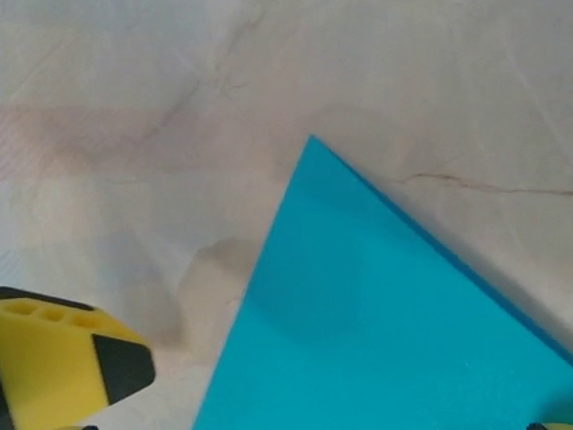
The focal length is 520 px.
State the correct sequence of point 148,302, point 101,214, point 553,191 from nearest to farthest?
point 553,191 < point 148,302 < point 101,214

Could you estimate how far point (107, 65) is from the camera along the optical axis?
0.21 meters

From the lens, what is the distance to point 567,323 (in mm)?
86

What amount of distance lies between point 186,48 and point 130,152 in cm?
5.7

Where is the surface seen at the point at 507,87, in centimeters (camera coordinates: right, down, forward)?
(3.8, -2.2, 9.0)

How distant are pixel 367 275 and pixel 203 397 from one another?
0.323ft

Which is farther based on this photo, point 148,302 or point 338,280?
point 148,302

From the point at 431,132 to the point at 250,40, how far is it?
0.206ft

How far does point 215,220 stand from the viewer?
16.6 centimetres

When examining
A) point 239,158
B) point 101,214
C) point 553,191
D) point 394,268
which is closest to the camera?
point 553,191

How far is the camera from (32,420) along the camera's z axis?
188mm

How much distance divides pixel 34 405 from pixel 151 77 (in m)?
0.13

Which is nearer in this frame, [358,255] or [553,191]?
[553,191]

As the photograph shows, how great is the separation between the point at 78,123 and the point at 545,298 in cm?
21.8

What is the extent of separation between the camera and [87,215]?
253mm

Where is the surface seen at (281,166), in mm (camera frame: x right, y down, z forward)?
(-1, -13, 139)

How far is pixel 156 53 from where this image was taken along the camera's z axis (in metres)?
0.18

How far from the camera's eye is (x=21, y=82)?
0.30 meters

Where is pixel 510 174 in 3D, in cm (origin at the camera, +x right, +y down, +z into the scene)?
(4.0, -0.7, 9.1)

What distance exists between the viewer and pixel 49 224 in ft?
0.99

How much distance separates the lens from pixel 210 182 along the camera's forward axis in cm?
16.6

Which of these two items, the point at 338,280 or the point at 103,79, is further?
the point at 103,79

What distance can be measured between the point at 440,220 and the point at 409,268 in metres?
0.01
